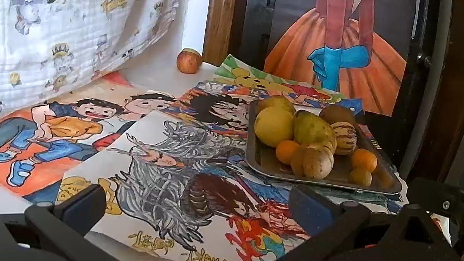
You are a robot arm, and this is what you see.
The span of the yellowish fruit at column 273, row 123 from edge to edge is 0.051 metres.
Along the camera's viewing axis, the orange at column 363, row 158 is 0.324 metres out.
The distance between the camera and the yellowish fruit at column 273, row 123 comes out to 0.364 metres.
